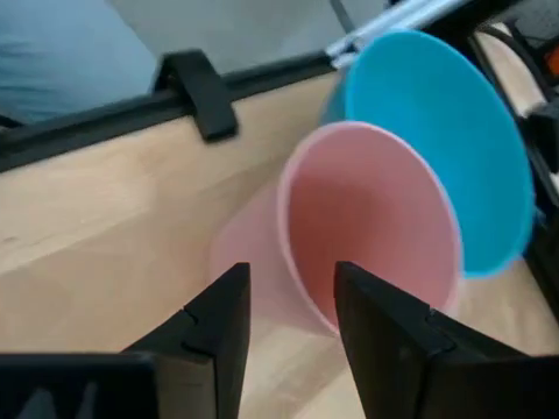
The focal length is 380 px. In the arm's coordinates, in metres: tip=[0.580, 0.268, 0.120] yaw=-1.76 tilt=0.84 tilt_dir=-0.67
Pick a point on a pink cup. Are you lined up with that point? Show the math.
Pink cup: at (354, 207)
Where the gripper would land if it went straight down: (283, 277)
Gap right in the picture ≈ 0.056 m
Gap up in the picture ≈ 0.041 m
Picture right, in the arm's axes = (cos(yaw), sin(yaw)) = (cos(-1.76), sin(-1.76)) = (-0.188, -0.982)
Picture up, in the arm's axes = (-sin(yaw), cos(yaw)) = (0.982, -0.188)
Move = gap right · picture right + gap up · picture up = 0.056 · (-0.188, -0.982) + 0.041 · (0.982, -0.188) = (0.030, -0.063) m
Goal = tip + move = (0.580, 0.268) + (0.030, -0.063) = (0.610, 0.205) m
Distance to move = √(0.030² + (-0.063)²) = 0.070 m
Lined up (within 0.02 m)? 0.070 ≥ 0.02, so no
